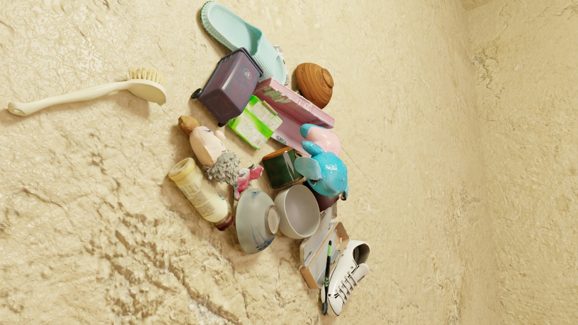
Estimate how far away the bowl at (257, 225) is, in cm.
91.7
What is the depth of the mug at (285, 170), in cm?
102.1
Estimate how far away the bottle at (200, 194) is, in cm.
82.7
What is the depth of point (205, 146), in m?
0.805
